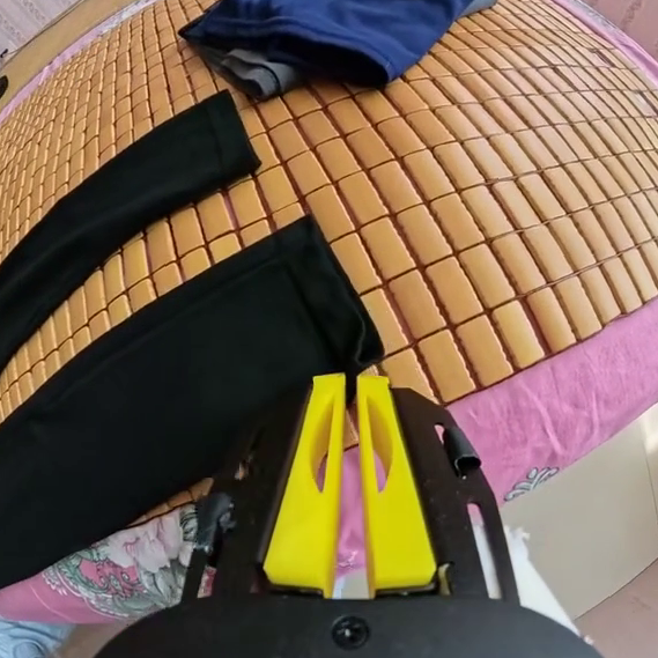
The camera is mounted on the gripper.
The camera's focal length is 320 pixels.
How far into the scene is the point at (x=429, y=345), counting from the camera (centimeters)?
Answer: Maybe 15.7 cm.
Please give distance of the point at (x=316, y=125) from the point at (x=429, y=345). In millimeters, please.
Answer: Just about 163 mm.
